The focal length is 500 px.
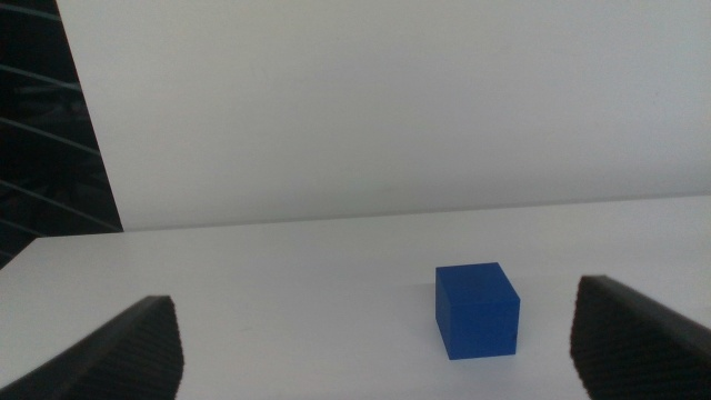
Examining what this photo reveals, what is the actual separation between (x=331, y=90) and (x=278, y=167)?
0.376ft

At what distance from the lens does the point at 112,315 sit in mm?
449

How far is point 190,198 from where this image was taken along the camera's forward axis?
0.62 meters

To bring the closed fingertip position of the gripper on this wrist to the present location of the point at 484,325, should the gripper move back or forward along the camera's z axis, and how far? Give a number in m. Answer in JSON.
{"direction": "forward", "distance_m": 0.242}

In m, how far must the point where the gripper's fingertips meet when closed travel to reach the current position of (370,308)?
0.33

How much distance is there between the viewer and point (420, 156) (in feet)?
2.02

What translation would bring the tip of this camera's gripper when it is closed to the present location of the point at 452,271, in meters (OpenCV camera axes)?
(0.068, 0.026, 0.274)

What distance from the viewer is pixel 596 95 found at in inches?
23.33

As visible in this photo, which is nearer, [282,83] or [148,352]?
[148,352]

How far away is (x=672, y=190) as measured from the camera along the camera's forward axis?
65.0 centimetres

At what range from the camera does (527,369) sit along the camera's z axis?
364 mm

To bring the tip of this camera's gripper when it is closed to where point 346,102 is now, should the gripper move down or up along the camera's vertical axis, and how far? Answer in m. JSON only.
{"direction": "up", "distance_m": 0.144}

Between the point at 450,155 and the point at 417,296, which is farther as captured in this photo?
the point at 450,155

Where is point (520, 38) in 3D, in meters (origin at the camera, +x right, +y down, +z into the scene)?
(0.177, -0.183, 0.561)

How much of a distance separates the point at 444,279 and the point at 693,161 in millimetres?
447

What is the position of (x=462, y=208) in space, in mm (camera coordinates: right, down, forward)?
(131, 7, 648)

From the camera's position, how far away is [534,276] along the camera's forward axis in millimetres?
468

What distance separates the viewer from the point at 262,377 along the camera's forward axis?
0.37 meters

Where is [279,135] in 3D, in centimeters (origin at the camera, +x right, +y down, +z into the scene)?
(-9.7, -8.0, 59.6)

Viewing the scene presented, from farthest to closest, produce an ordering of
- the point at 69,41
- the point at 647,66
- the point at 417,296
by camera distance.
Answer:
1. the point at 647,66
2. the point at 69,41
3. the point at 417,296

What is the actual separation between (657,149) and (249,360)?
544 mm

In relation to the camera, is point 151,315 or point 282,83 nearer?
point 151,315

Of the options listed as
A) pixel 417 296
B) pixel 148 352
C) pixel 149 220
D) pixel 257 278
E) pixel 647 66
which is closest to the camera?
pixel 148 352

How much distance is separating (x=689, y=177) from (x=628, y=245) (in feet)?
0.70

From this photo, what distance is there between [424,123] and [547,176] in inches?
6.81

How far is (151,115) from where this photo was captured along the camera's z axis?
0.58 meters

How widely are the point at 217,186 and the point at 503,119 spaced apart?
1.169 ft
